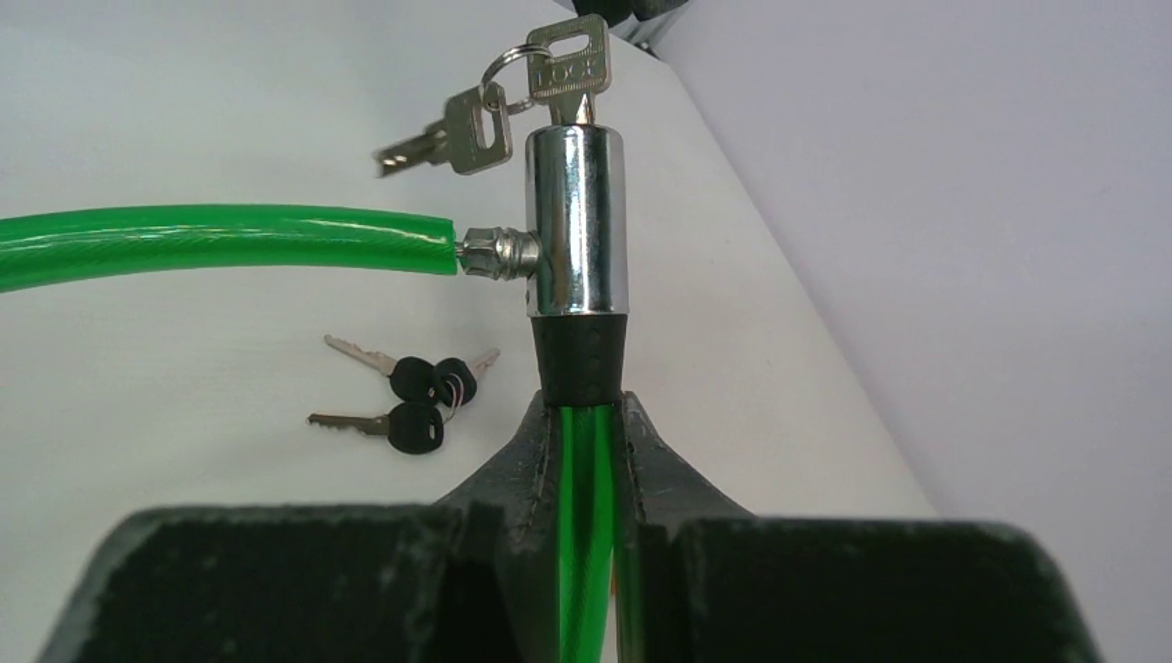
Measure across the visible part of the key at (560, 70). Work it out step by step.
True size ≈ 1.7 cm
Opposite edges: (528, 71), (608, 69)
Apparent size = √((608 - 528)² + (71 - 69)²) = 80 px
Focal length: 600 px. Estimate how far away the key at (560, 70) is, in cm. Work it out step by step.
Depth = focal length × true size / apparent size = 600 × 1.7 / 80 = 12.8 cm
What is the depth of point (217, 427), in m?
0.203
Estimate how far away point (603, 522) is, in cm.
11.9
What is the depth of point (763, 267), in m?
0.618
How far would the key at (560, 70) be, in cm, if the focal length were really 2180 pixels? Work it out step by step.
Depth = focal length × true size / apparent size = 2180 × 1.7 / 80 = 46.3 cm
